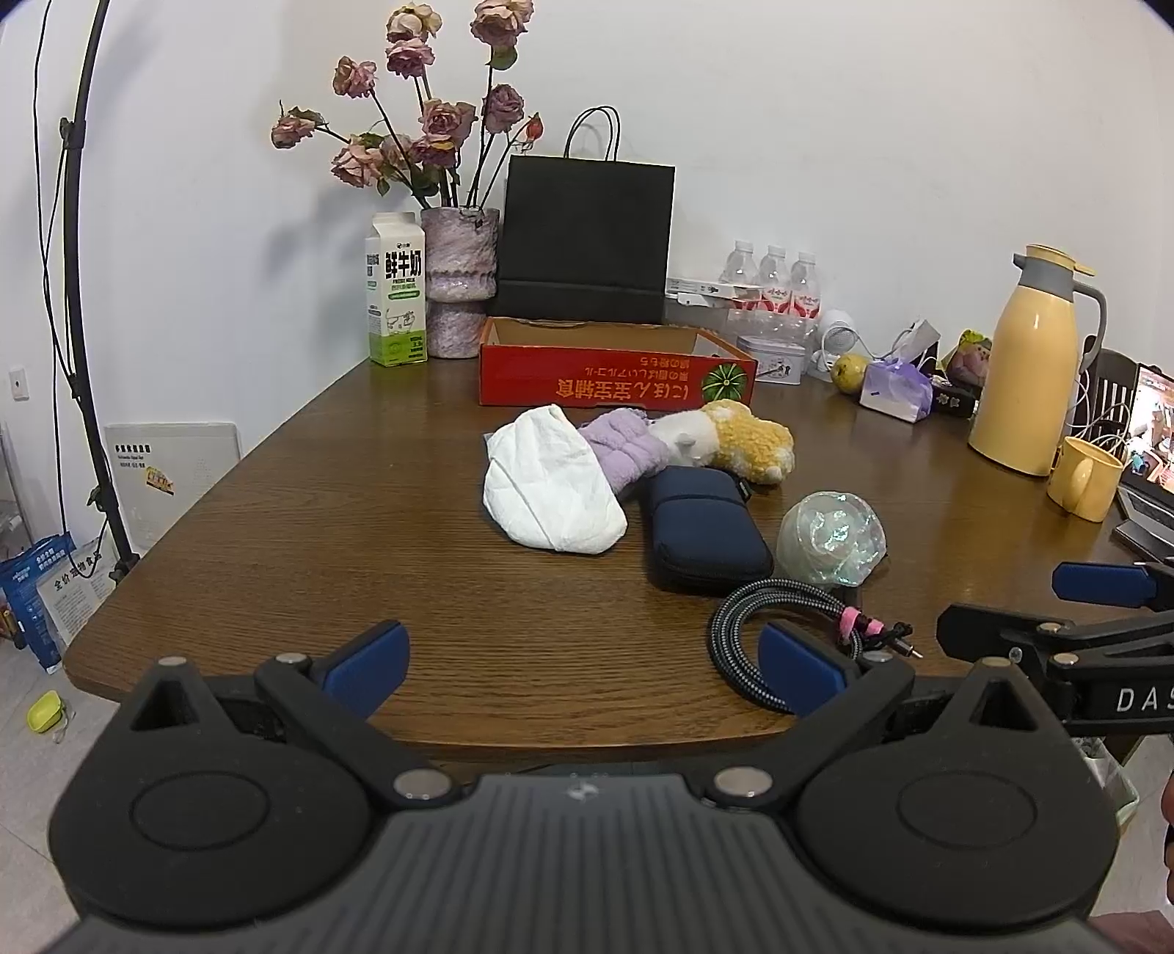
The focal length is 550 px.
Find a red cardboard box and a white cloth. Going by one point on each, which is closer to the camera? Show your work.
Red cardboard box: pixel (532, 362), depth ≈ 58.6 cm
White cloth: pixel (548, 492), depth ≈ 35.2 cm
Depths: 35.2 < 58.6
Closer: white cloth
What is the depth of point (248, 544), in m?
0.320
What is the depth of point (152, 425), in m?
0.923
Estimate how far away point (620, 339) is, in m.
0.806
